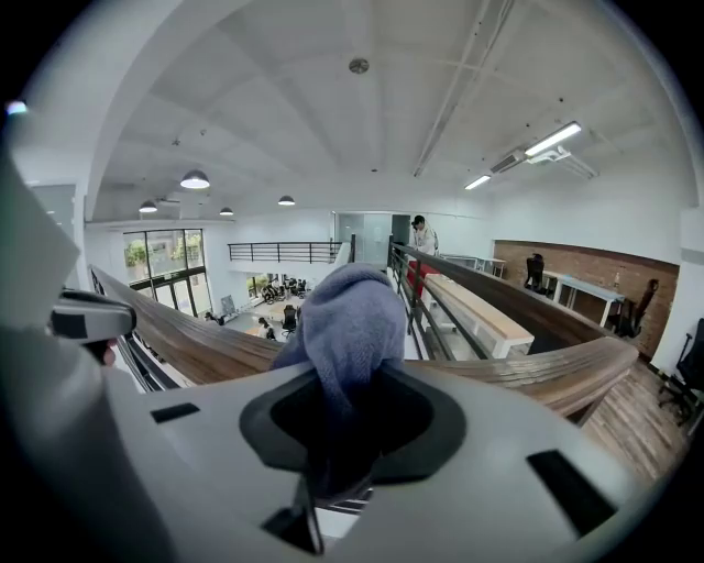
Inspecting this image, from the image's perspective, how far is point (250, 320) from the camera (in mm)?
7692

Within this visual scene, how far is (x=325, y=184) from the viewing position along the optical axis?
5.92 meters

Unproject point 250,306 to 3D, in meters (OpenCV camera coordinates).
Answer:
(-6.168, 1.743, 9.058)

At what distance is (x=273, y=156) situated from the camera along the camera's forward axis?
13.275 ft

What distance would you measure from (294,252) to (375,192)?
4.13 m

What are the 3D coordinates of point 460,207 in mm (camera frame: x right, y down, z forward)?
(3964, -2585, 5252)

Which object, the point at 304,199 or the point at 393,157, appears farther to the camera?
the point at 304,199

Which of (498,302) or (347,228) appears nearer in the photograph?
(498,302)

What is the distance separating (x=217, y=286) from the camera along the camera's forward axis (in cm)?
690.5

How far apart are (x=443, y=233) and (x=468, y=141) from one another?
3348mm

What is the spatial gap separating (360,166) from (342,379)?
20.813ft

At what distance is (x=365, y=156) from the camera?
14.378ft

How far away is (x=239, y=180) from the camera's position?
4.92 meters

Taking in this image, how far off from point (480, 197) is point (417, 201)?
2.46 metres

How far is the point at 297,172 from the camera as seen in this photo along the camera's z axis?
5.26 metres

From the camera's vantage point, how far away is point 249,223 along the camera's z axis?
698.2 cm

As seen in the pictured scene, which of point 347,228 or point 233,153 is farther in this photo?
point 347,228

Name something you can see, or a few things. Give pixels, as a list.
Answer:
- rail [538,370]
- cloth [345,313]
